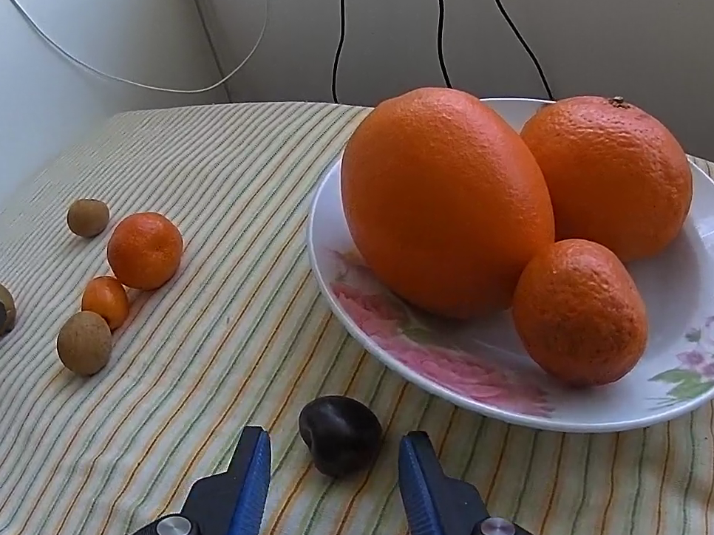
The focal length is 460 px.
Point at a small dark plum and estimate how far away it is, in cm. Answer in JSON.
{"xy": [341, 432], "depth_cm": 12.6}
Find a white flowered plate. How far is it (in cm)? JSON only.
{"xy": [702, 289], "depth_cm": 12.2}
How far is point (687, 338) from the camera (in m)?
0.11
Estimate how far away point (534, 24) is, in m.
0.30
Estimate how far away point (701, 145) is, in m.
0.29
